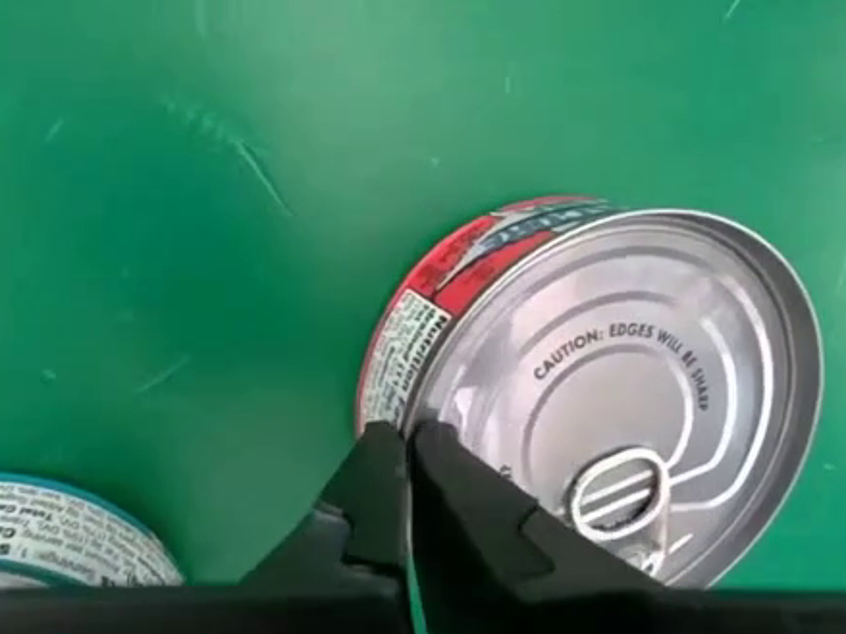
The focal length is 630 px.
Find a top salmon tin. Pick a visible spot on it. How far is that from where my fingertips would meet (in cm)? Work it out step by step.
Where the fingertips would meet: pixel (410, 454), depth ≈ 10.9 cm
Top salmon tin: pixel (600, 334), depth ≈ 10.8 cm
Ahead = object depth - fingertip depth = 10.8 - 10.9 = -0.1 cm
Right of the fingertips ≈ 3.3 cm
Down from the fingertips ≈ -2.1 cm
Straight-line distance = sqrt(ahead^2 + right^2 + down^2) = sqrt((-0.1)^2 + 3.3^2 + (-2.1)^2) = 3.9 cm
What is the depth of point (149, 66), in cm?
10.7
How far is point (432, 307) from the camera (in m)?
0.112
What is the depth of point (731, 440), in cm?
12.2
